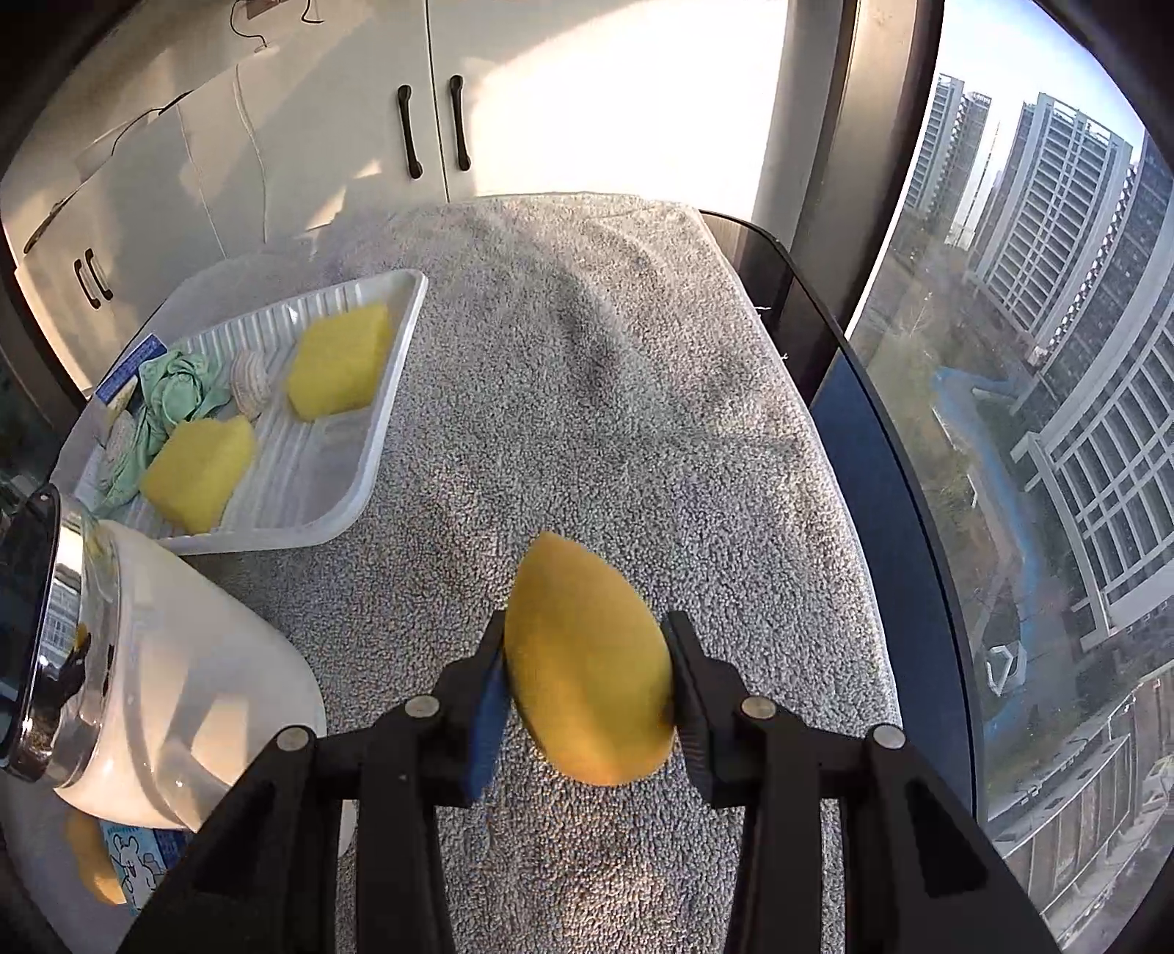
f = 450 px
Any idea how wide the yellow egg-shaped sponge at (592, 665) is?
1.4 inches
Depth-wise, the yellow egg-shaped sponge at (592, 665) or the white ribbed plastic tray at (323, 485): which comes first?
The yellow egg-shaped sponge
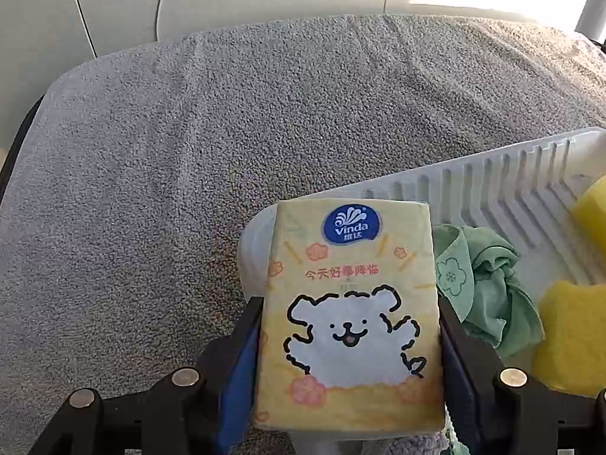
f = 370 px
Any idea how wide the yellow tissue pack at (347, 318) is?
2.0 inches
